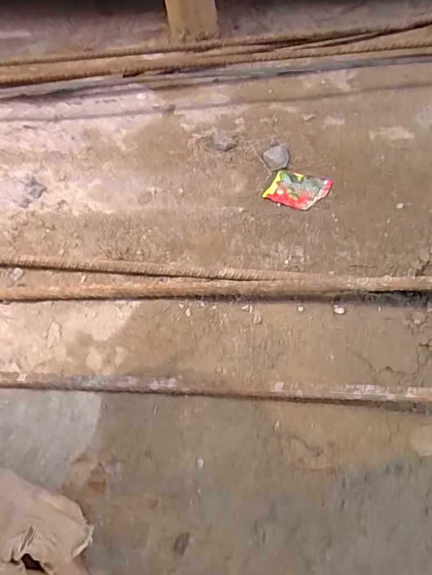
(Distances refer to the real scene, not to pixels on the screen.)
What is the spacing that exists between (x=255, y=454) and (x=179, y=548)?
8.6 cm

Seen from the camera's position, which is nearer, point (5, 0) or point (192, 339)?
point (192, 339)

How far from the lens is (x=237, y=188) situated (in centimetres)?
53.4

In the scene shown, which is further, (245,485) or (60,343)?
(60,343)

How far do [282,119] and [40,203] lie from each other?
1.078 ft

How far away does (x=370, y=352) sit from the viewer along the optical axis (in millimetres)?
403

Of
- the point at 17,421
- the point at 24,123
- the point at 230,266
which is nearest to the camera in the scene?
the point at 17,421

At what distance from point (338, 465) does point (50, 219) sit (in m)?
0.399

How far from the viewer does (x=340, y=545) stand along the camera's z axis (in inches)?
12.56

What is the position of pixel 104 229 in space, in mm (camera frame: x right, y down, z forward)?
(-124, -65, 502)

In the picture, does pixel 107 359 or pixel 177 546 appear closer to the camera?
pixel 177 546

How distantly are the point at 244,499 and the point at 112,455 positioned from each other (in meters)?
0.110

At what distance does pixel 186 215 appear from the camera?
510 millimetres

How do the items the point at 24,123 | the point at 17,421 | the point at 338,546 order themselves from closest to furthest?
the point at 338,546
the point at 17,421
the point at 24,123

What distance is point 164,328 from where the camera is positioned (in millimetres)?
417

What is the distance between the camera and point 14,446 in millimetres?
375

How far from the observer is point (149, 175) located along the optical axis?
0.556m

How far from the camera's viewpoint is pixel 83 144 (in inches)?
23.89

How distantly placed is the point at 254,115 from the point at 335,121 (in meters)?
0.109

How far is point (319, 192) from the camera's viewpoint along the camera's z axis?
1.708 feet

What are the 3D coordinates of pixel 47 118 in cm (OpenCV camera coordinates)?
(-24.3, -24.4, 64.7)

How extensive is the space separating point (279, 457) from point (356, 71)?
0.533m

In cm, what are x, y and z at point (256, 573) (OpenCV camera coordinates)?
(2.9, 20.0, 31.5)
